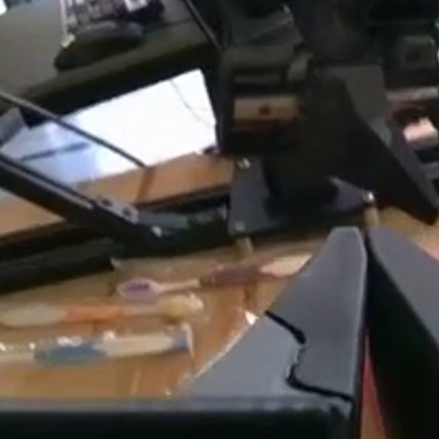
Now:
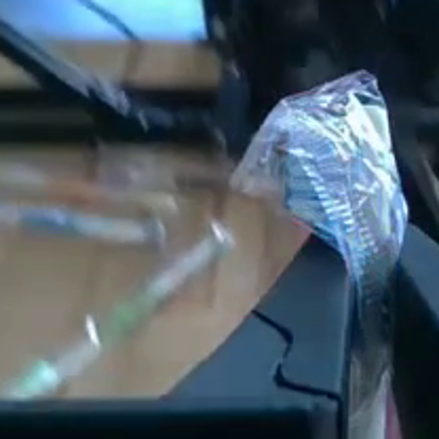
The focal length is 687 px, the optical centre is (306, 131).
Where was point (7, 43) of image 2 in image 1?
[10, 175]
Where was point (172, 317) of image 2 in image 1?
hidden
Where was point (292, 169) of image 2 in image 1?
moved
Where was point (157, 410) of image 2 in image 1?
on the gripper
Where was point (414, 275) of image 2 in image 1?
on the gripper
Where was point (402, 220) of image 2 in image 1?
moved
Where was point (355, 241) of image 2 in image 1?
moved
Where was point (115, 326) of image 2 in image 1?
out of view
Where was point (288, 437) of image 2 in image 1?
on the gripper
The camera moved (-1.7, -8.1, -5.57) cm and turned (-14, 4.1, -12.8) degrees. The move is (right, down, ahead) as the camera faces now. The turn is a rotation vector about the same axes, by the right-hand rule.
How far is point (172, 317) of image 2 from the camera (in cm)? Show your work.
In image 1: hidden, so can't triangulate
Depth ≈ 48.8 cm
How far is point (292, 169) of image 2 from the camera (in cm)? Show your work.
In image 1: it moved, so can't triangulate
Depth ≈ 10.0 cm
